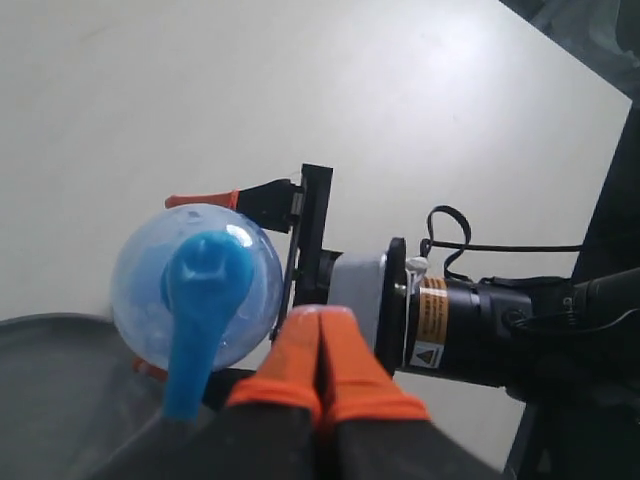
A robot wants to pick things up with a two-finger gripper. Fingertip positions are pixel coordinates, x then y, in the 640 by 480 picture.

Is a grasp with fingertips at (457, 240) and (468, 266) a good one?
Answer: Yes

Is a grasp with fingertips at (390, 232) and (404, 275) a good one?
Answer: No

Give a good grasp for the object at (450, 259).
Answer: [[459, 238], [476, 268]]

